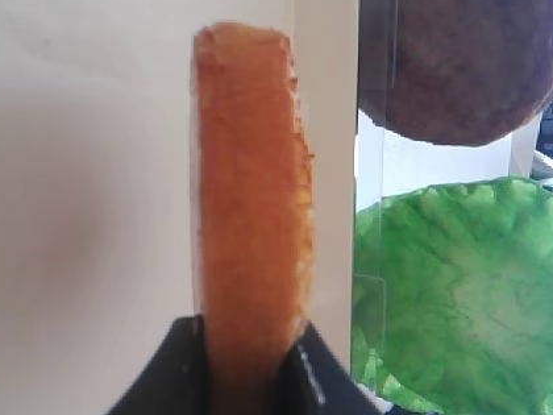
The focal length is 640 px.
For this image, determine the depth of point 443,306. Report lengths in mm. 311 mm
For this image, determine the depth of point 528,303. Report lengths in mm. 296 mm
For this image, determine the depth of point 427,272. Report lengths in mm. 310 mm
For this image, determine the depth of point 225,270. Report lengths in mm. 92 mm
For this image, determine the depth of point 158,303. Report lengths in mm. 205 mm
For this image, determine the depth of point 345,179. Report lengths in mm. 268 mm
